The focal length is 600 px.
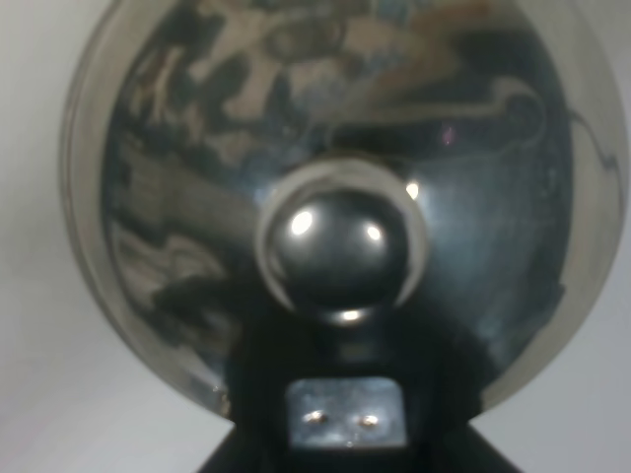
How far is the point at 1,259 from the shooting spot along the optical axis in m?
0.172

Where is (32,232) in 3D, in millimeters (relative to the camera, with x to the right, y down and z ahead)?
(-83, -2, 176)

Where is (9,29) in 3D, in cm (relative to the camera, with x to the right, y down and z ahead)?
(-7.3, -5.0, 14.4)

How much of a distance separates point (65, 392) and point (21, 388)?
0.020 m

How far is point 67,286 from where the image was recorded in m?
0.194

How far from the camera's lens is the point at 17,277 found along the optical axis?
0.179 meters

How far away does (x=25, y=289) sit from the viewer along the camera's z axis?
183 mm

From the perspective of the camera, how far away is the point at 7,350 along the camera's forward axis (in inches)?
7.58

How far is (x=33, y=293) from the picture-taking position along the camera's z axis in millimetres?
186

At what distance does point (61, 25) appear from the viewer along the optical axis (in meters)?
0.156

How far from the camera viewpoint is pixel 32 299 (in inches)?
7.36

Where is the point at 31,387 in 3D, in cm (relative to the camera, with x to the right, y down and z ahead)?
(-9.9, 5.2, 20.9)

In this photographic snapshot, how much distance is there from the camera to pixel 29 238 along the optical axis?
0.176m
